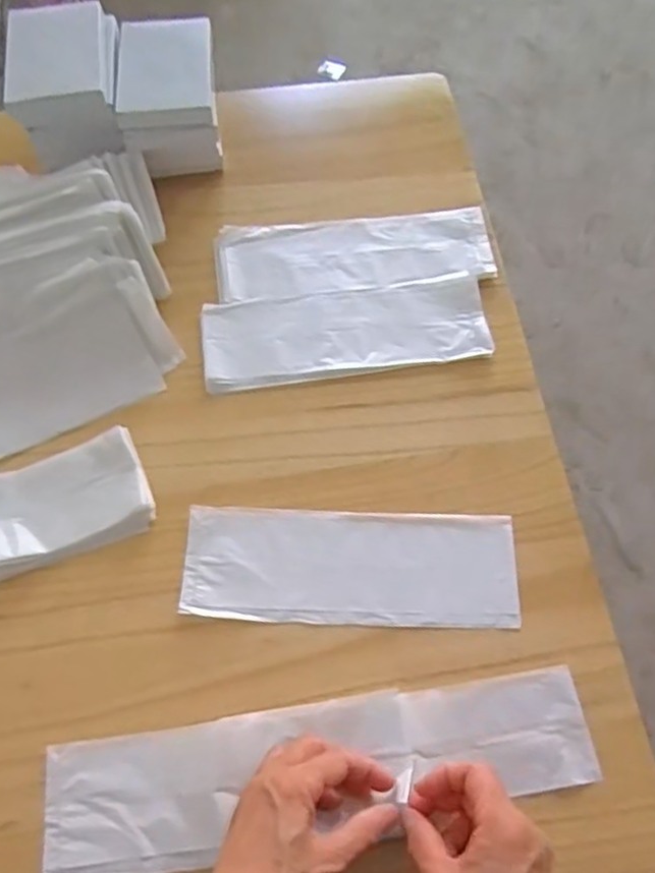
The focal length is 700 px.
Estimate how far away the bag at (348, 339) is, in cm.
62.3
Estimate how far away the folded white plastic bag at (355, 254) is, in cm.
66.1
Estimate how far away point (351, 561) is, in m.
0.53
